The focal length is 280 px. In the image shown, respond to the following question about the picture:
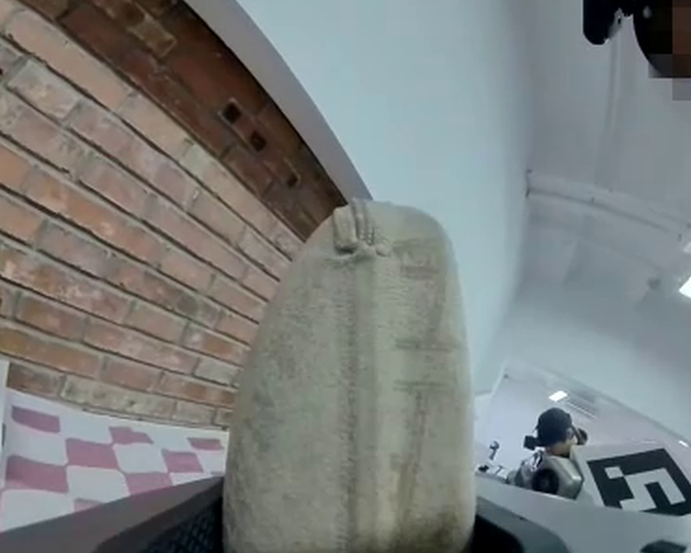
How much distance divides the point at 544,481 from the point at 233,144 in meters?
0.627

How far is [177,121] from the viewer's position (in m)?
0.423

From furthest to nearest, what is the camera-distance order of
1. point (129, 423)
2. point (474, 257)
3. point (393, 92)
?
point (474, 257)
point (393, 92)
point (129, 423)

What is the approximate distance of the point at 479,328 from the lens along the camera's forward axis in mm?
1919

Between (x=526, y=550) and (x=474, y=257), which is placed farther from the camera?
(x=474, y=257)

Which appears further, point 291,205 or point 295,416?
point 291,205

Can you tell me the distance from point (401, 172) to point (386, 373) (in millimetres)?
688

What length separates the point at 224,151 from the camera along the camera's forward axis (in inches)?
19.72

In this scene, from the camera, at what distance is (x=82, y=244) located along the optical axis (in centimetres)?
34.6

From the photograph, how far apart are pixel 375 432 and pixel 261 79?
0.577 m

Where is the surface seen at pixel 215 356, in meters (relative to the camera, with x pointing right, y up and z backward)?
(-0.297, -0.175, -0.580)

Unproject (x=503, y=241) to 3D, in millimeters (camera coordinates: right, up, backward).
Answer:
(986, 248, -1683)

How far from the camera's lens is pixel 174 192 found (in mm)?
449

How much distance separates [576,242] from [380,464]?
2.691 metres

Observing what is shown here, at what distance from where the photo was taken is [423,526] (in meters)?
0.055

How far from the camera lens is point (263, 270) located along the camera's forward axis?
2.092 feet

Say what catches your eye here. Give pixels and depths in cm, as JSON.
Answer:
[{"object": "case", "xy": [354, 399], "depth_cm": 7.1}]

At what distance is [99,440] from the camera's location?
1.051ft
